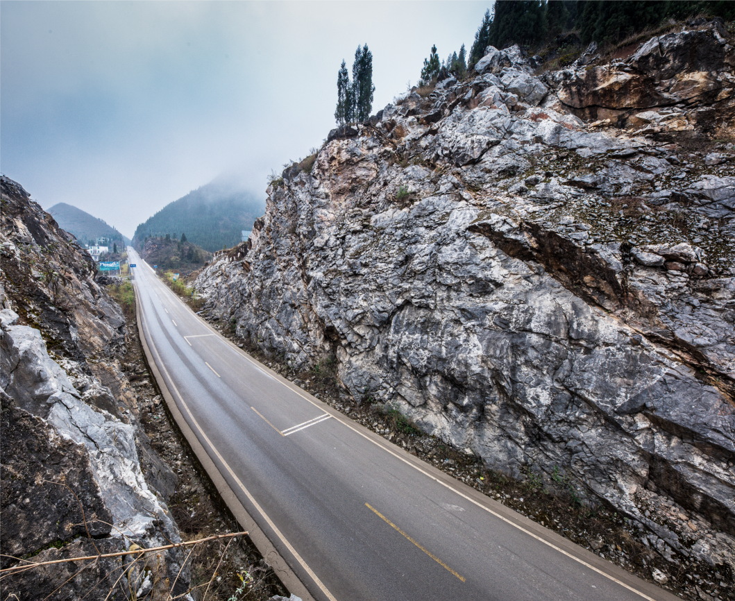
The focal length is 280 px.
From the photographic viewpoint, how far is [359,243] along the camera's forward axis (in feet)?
52.5

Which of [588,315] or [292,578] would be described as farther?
[588,315]

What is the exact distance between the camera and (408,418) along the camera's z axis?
11.5 meters

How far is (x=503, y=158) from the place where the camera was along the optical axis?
13.8 meters

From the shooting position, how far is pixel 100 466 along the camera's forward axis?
15.3 ft

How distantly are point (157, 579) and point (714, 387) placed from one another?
484 inches

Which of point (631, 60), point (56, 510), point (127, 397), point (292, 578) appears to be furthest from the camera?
point (631, 60)

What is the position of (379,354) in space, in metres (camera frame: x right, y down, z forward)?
(0.59, 2.58, 13.18)

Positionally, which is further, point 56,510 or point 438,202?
point 438,202

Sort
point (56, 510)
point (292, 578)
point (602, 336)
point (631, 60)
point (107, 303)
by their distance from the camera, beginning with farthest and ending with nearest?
point (107, 303)
point (631, 60)
point (602, 336)
point (292, 578)
point (56, 510)

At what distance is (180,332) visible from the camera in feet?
78.2

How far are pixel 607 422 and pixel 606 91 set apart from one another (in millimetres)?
15432

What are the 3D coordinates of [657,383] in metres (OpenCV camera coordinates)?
(7.85, 2.24, 7.52)

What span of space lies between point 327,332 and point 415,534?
1008 centimetres

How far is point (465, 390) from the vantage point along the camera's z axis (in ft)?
34.3

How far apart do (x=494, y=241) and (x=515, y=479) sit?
8.49 metres

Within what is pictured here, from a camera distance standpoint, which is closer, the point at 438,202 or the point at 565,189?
the point at 565,189

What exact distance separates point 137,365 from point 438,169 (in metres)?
21.2

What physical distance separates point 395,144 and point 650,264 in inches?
656

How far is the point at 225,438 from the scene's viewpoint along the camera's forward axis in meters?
10.7

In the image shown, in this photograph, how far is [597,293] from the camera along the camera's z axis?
909 cm

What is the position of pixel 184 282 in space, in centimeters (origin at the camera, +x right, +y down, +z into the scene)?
(-3260, -328, 4962)

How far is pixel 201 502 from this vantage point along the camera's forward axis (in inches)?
327
